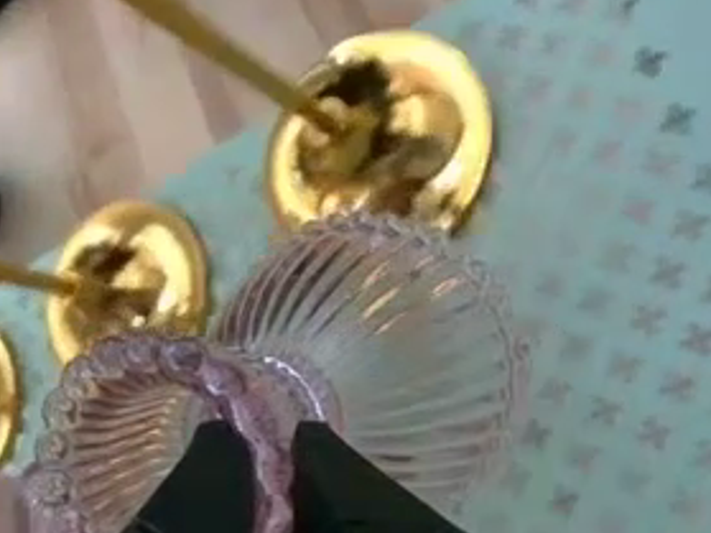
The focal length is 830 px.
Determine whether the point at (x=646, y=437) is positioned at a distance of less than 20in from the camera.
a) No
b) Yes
b

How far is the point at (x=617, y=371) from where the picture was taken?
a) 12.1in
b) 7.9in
b

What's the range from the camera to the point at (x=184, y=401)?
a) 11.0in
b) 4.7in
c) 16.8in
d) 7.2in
b

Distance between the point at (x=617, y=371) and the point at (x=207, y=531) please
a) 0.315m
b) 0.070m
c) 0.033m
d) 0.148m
d

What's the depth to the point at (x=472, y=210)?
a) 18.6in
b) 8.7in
b

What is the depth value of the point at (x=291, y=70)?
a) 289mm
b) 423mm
b

